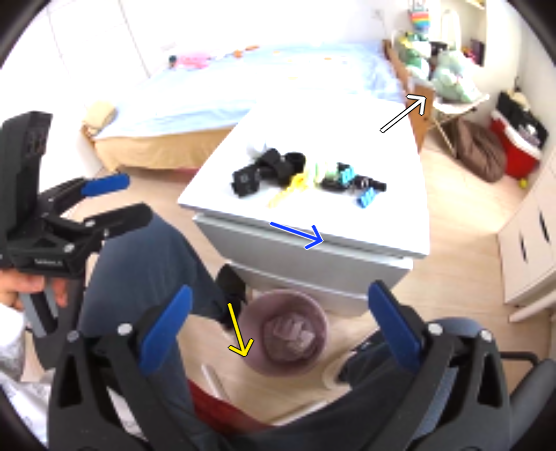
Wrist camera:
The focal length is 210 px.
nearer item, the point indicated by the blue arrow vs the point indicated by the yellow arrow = The point indicated by the blue arrow.
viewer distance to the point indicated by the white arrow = 35.0 cm.
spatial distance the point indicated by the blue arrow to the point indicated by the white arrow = 43.8 cm.
